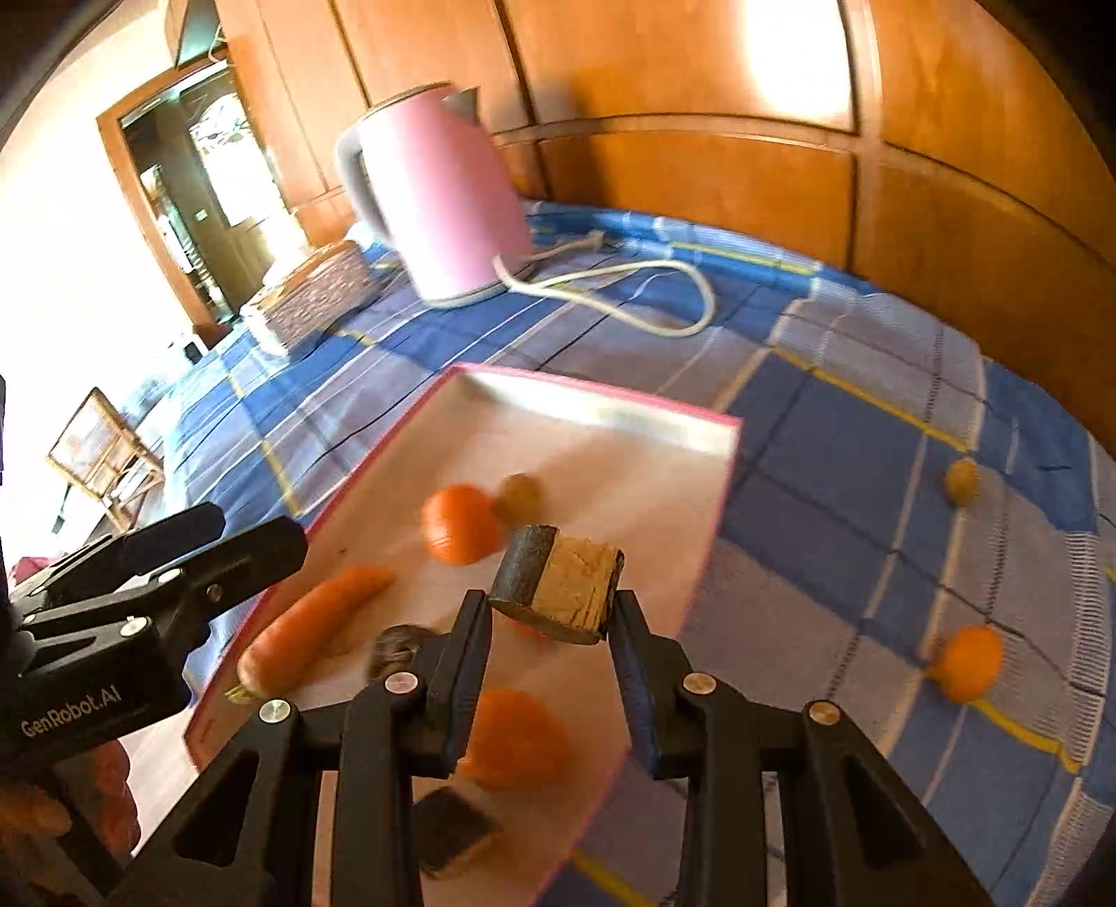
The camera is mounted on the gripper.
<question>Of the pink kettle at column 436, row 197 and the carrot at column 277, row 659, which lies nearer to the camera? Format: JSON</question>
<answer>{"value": "carrot"}</answer>
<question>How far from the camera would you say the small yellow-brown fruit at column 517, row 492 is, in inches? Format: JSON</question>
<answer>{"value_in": 8.5}</answer>
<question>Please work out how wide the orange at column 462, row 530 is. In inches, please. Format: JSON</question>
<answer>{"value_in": 1.5}</answer>
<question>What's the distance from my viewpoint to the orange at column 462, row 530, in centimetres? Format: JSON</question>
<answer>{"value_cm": 19.9}</answer>
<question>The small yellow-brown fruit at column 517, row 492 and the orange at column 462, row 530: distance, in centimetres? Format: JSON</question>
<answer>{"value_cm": 3.5}</answer>
